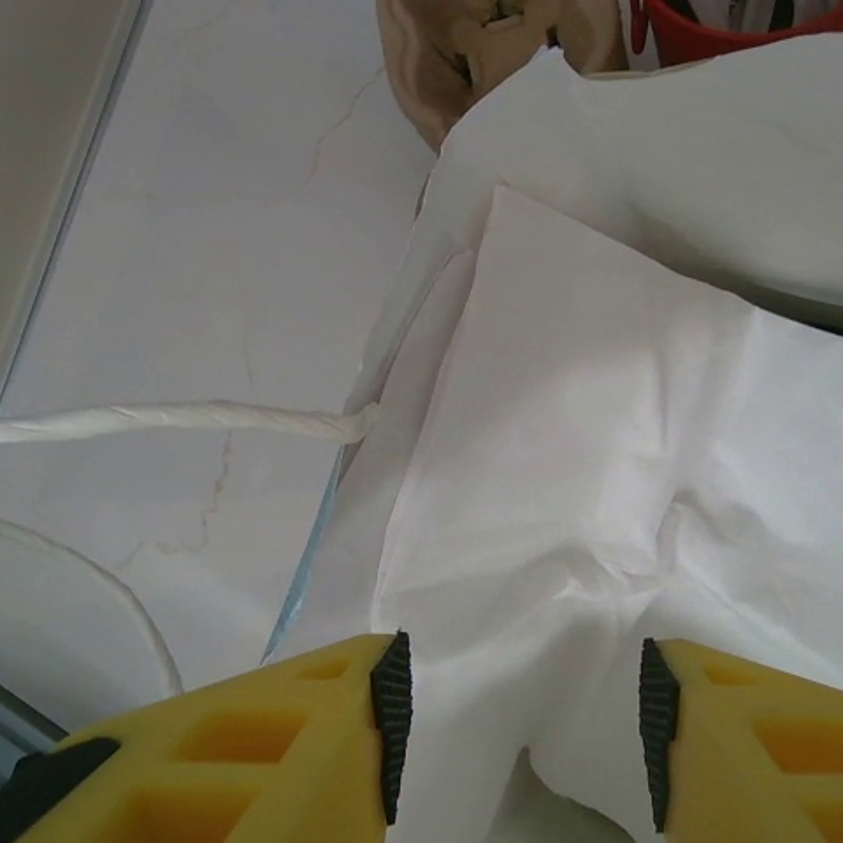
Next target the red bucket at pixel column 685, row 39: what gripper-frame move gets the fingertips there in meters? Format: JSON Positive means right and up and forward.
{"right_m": 0.06, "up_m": 0.09, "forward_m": 0.24}

